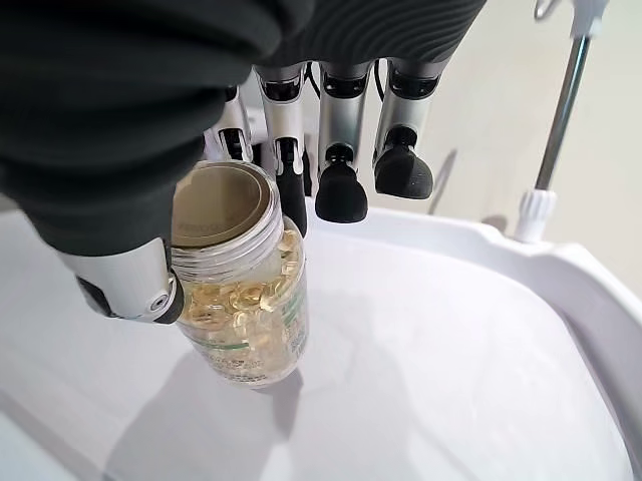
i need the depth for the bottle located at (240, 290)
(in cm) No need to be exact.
Roughly 10 cm from the viewpoint.
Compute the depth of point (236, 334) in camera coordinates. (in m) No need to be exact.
Depth: 0.11 m.
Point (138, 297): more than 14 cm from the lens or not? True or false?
False
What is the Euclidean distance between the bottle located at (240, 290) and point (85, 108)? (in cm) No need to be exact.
About 7 cm.
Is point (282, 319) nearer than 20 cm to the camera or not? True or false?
True
